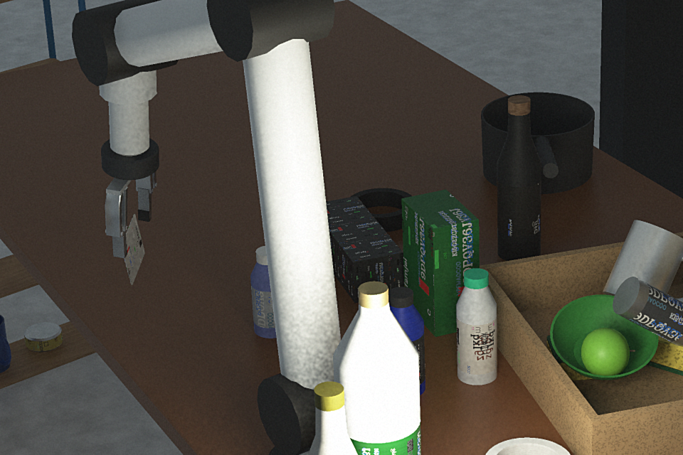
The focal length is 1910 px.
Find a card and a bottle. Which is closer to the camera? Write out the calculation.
Card: pixel (134, 249), depth ≈ 243.4 cm
Bottle: pixel (379, 378), depth ≈ 192.1 cm
Depths: 192.1 < 243.4
Closer to the camera: bottle
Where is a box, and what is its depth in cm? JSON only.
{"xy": [361, 247], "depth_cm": 255.9}
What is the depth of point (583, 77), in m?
5.699
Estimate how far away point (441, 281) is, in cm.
242.8
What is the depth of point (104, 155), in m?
2.337
